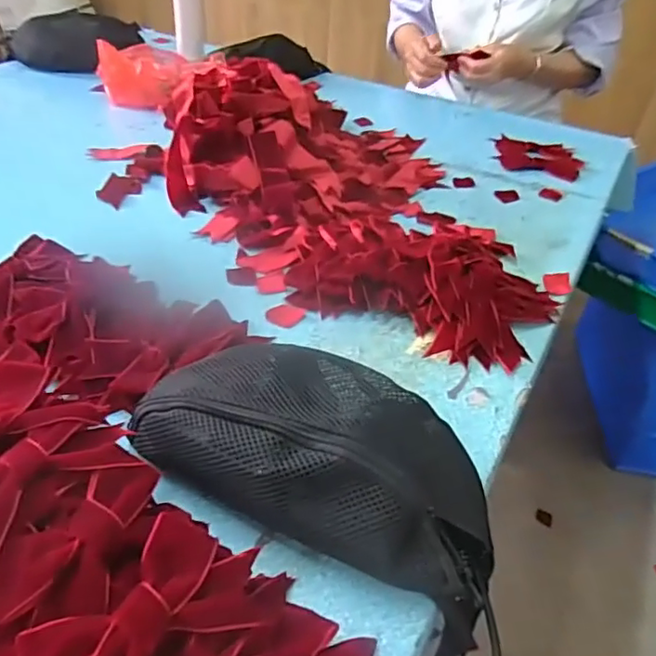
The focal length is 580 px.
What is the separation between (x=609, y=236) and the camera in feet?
3.903

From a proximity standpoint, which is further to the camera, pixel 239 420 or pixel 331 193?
pixel 331 193

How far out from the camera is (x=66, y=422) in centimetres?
38.4

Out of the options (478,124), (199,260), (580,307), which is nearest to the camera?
(199,260)

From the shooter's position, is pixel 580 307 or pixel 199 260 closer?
pixel 199 260

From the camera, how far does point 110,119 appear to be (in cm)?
102.6

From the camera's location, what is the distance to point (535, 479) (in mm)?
1378

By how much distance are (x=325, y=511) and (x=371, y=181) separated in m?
0.596

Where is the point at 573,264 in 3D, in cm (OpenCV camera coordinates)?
(31.1, -8.0, 74.4)

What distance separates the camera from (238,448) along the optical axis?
39.8 centimetres

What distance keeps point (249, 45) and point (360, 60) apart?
4.185 feet

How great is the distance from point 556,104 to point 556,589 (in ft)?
3.589

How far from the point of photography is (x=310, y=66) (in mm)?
1319

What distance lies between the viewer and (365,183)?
0.862m

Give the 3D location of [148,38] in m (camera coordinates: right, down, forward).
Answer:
(-0.438, -0.705, 1.420)

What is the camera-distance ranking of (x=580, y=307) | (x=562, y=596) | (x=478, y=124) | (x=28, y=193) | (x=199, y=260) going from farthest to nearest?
(x=580, y=307)
(x=562, y=596)
(x=478, y=124)
(x=28, y=193)
(x=199, y=260)

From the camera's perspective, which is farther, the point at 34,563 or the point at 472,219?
the point at 472,219

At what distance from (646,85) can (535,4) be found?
1.122 meters

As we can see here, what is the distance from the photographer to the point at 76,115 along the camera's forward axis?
3.389 feet

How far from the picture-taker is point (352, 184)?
83.6 centimetres

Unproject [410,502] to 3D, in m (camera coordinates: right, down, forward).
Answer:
(0.055, 0.116, 0.384)

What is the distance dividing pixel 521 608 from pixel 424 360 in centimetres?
95.6

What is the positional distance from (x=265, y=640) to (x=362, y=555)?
8.1 cm
